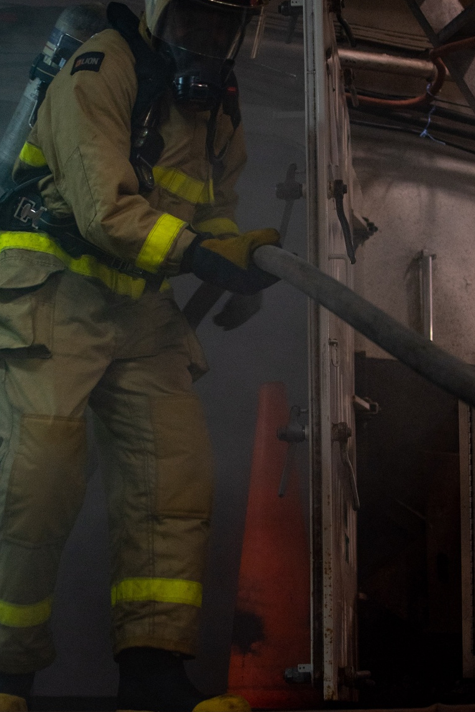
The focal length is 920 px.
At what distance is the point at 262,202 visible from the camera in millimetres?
3891

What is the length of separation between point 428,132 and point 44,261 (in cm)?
220

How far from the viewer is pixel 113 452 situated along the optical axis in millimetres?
2652

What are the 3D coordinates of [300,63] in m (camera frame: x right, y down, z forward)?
(0.26, -1.22, 3.76)

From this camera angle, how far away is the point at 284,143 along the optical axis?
3.87 meters

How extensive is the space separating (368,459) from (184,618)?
4.55 ft

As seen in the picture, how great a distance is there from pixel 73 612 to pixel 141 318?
4.55 ft

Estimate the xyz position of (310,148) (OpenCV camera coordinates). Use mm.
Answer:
(202, -578, 2532)

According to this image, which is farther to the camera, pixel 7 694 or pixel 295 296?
pixel 295 296

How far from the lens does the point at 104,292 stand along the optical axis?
2.59 metres

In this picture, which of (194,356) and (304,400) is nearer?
(194,356)

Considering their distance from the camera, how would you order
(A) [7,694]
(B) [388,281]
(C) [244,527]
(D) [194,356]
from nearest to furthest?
(A) [7,694], (D) [194,356], (C) [244,527], (B) [388,281]

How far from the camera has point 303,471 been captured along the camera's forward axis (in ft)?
12.1

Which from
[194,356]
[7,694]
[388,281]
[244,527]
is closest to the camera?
[7,694]

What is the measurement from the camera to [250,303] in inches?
116

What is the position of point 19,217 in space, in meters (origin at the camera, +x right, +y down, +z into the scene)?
(-0.62, -0.39, 2.57)

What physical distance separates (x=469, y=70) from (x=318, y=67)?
40.7 inches

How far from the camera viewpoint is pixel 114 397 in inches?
103

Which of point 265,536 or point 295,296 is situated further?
point 295,296

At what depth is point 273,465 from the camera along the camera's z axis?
3.19 metres

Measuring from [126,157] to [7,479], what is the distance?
0.90 m

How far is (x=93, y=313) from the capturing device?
8.33ft

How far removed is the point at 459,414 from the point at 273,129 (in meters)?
1.52
